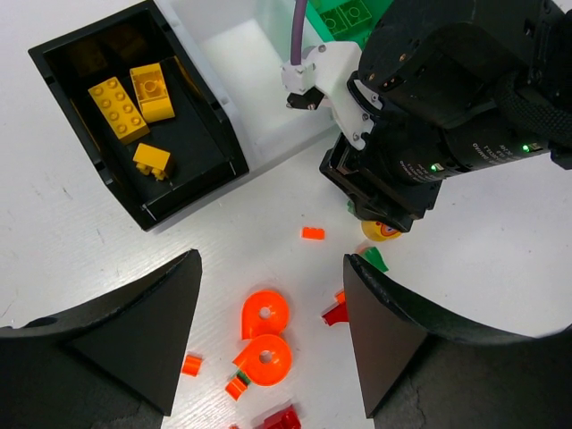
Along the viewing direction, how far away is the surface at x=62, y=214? 35.6 cm
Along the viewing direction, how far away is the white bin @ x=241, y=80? 40.5 cm
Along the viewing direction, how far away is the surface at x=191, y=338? 35.3 cm
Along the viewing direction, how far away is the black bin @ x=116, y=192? 29.8 cm
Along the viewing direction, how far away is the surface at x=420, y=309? 8.5 cm
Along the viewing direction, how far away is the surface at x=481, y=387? 5.1 cm
